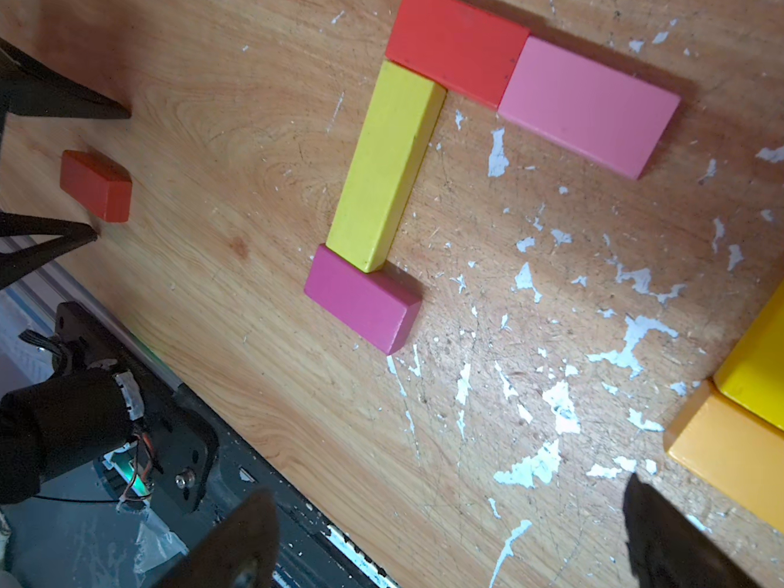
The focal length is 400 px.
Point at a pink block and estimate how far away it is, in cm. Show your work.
Position in the image: (598, 111)
Edges: (514, 70), (658, 139)
Size in pixels = sqrt((658 - 514)**2 + (139 - 70)**2) = 160 px
True size ~ 6.0 cm
Distance from the camera = focal length * true size / size in pixels = 400 * 6.0 / 160 = 15.0 cm
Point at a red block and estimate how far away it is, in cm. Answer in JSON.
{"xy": [449, 40], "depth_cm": 16.5}
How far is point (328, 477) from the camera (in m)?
0.246
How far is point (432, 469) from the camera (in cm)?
21.4
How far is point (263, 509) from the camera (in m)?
0.089
